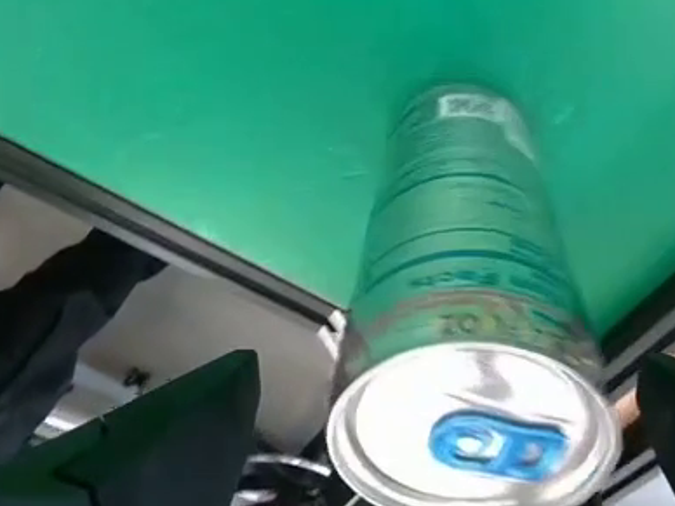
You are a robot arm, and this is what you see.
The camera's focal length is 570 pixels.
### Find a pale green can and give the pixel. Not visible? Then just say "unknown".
column 472, row 277

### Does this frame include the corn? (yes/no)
no

